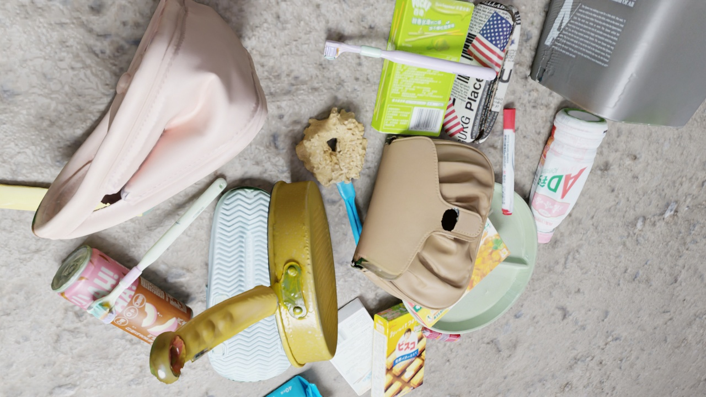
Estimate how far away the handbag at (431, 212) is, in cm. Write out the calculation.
Opposite edges: (447, 140), (402, 299)
Actual span across the view ≈ 19.8 cm
Span in pixels = √((447 - 402)² + (299 - 140)²) = 165 px
Focal length ≈ 510 px
Depth = focal length · actual span / span in pixels = 510 · 19.8 / 165 = 61.2 cm
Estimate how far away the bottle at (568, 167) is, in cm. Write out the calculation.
Opposite edges: (590, 113), (538, 242)
Actual span across the view ≈ 20.0 cm
Span in pixels = √((590 - 538)² + (242 - 113)²) = 139 px
Depth = focal length · actual span / span in pixels = 510 · 20.0 / 139 = 73.4 cm
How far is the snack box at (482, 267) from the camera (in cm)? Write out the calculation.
Opposite edges: (414, 318), (499, 235)
Actual span across the view ≈ 16.0 cm
Span in pixels = √((499 - 414)² + (318 - 235)²) = 119 px
Depth = focal length · actual span / span in pixels = 510 · 16.0 / 119 = 68.6 cm
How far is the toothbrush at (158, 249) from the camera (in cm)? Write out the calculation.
Opposite edges: (226, 182), (93, 315)
Actual span across the view ≈ 19.7 cm
Span in pixels = √((226 - 93)² + (315 - 182)²) = 188 px
Depth = focal length · actual span / span in pixels = 510 · 19.7 / 188 = 53.4 cm
